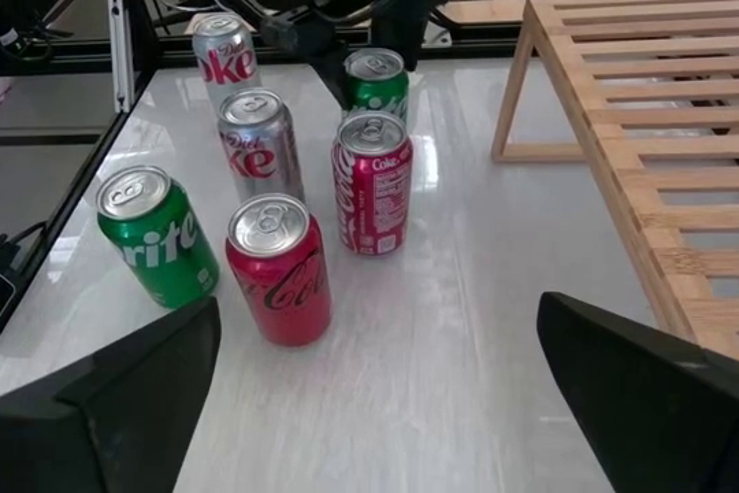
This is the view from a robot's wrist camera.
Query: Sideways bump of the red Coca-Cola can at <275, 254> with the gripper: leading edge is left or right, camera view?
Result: left
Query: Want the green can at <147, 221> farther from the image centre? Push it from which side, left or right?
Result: right
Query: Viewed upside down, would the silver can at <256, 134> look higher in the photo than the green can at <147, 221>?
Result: no
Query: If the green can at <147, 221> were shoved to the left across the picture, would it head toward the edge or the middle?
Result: the edge
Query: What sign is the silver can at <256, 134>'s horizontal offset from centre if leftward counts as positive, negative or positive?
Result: positive
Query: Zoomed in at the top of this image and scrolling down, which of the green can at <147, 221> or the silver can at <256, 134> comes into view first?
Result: the silver can
